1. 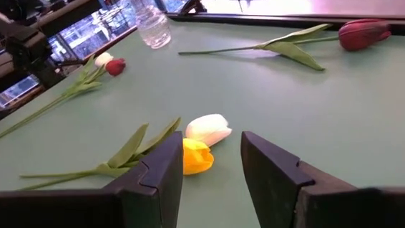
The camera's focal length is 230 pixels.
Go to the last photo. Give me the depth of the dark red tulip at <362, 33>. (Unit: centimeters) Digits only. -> 25.5
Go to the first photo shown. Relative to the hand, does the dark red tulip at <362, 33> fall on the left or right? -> right
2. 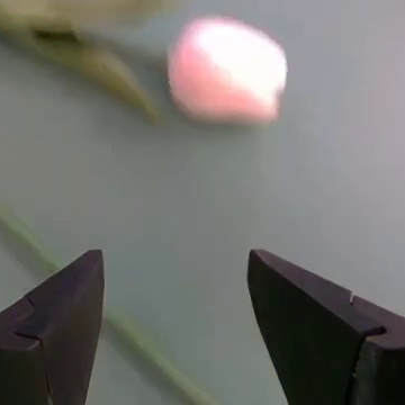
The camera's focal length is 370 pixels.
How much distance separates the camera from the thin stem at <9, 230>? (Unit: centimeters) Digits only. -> 14.1
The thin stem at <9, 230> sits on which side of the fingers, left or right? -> left
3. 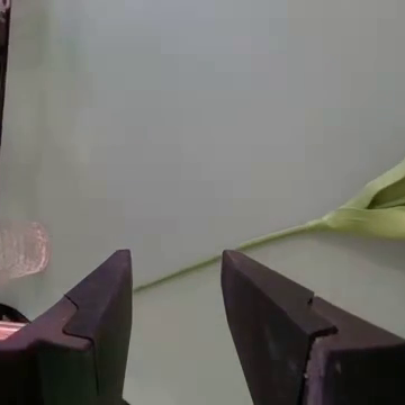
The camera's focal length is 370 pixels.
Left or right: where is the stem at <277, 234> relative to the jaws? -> right
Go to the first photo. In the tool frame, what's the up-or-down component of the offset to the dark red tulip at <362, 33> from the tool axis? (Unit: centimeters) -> 3.6 up
